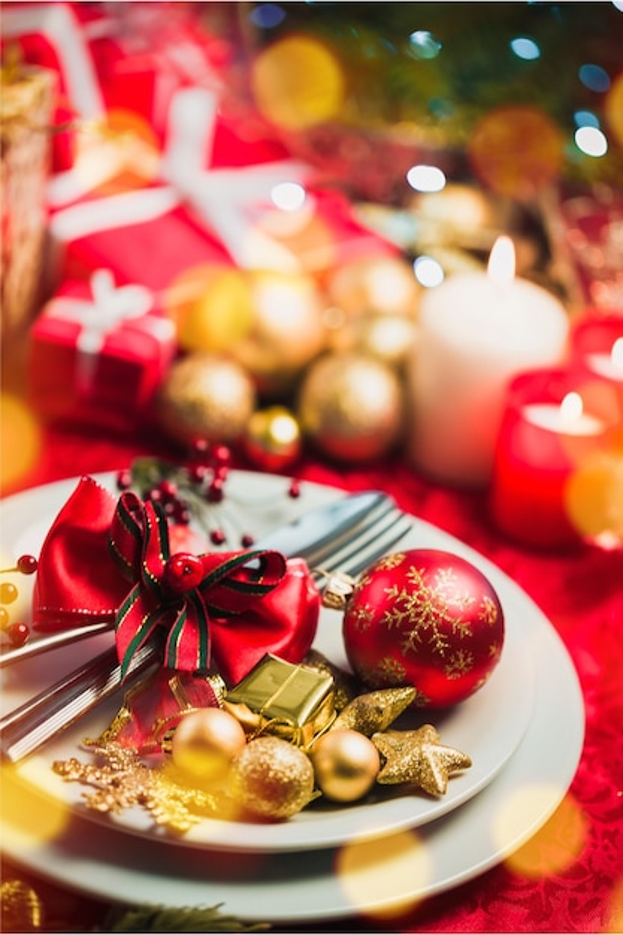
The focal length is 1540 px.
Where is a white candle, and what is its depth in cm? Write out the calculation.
Pixel: (475, 363)
Endpoints: (434, 474), (511, 241)
Size in the image = sqrt((511 - 434)^2 + (474 - 241)^2) = 245 px
Physical size ≈ 12.3 cm
Distance from the camera = focal length * physical size / size in the image = 1540 * 12.3 / 245 = 77.3 cm
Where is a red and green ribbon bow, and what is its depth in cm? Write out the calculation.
Pixel: (180, 587)
Endpoints: (109, 550), (242, 613)
Size in the image = sqrt((242 - 109)^2 + (613 - 550)^2) = 147 px
Physical size ≈ 5.5 cm
Distance from the camera = focal length * physical size / size in the image = 1540 * 5.5 / 147 = 57.6 cm
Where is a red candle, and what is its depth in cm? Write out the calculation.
Pixel: (541, 457)
Endpoints: (528, 544), (558, 369)
Size in the image = sqrt((558 - 528)^2 + (544 - 369)^2) = 178 px
Physical size ≈ 8.6 cm
Distance from the camera = focal length * physical size / size in the image = 1540 * 8.6 / 178 = 74.4 cm
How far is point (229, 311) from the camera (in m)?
0.804
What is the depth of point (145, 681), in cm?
57.3
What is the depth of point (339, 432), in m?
0.774
